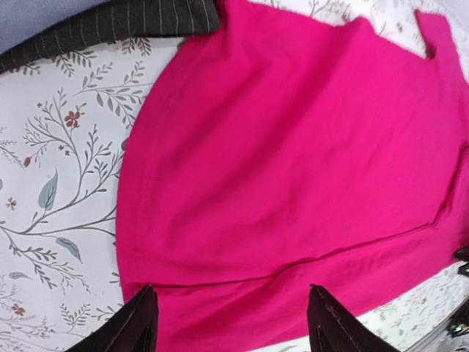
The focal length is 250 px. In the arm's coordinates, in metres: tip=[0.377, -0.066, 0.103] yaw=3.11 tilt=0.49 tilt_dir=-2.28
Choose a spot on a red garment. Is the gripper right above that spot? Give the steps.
Red garment: at (297, 159)
Where the gripper would land: (192, 231)
Offset right in the picture ≈ 0.091 m
Offset up in the picture ≈ 0.055 m
Picture right, in the arm's axes = (cos(yaw), sin(yaw)) = (cos(3.11), sin(3.11)) = (-1.000, 0.032)
Picture up, in the arm's axes = (-sin(yaw), cos(yaw)) = (-0.032, -1.000)
Move = offset right * picture right + offset up * picture up = 0.091 * (-1.000, 0.032) + 0.055 * (-0.032, -1.000) = (-0.093, -0.052) m
Target = tip + move = (0.377, -0.066) + (-0.093, -0.052) = (0.284, -0.118) m
Length of the move = sqrt((-0.093)^2 + (-0.052)^2) = 0.107 m
Lined up (within 0.02 m)? 0.107 >= 0.02, so no
